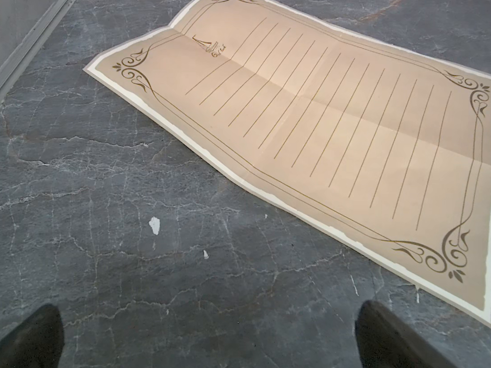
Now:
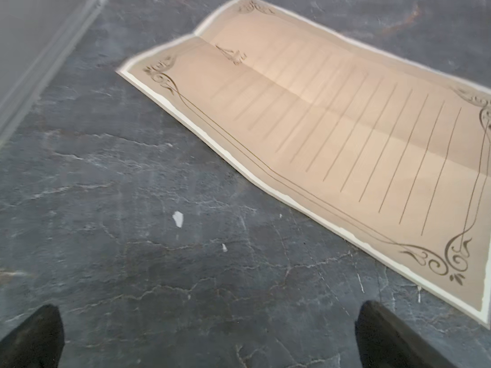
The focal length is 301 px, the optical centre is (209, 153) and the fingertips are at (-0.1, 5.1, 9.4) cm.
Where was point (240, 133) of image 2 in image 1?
[219, 129]
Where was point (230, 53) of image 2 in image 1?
[208, 44]
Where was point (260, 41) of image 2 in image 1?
[240, 31]
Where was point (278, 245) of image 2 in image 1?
[264, 248]
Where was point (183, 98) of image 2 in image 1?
[157, 94]
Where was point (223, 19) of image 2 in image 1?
[199, 9]
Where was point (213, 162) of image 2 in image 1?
[192, 161]
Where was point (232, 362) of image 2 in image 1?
out of view
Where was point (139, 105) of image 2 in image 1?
[112, 104]
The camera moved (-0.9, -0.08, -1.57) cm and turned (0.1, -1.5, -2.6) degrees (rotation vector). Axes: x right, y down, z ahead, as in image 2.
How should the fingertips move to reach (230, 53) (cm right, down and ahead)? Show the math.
In image 1: (208, 44)
Lens distortion: small
With the camera's turn undone = (208, 44) rotated by (-0.1, 1.5, 2.6) degrees = (221, 45)
Disparity in x = 221 - 230 = -9 px, too small to triangulate
Depth by eye ≈ 27.4 cm
Right of the camera ≈ 1.9 cm
Down from the camera ≈ -8.6 cm
Offset = (right, down, depth) - fingertips = (1.9, -8.6, 27.4) - (-0.1, 5.1, 9.4) = (2.0, -13.7, 18.0) cm
Between the fingers? no
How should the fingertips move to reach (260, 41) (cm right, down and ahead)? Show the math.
In image 1: (240, 31)
Lens distortion: small
With the camera's turn undone = (240, 31) rotated by (-0.1, 1.5, 2.6) degrees = (253, 33)
Disparity in y = 33 - 41 = -8 px, too small to triangulate
Depth by eye ≈ 28.0 cm
Right of the camera ≈ 4.8 cm
Down from the camera ≈ -9.7 cm
Offset = (right, down, depth) - fingertips = (4.8, -9.7, 28.0) - (-0.1, 5.1, 9.4) = (4.9, -14.8, 18.6) cm
Between the fingers? no
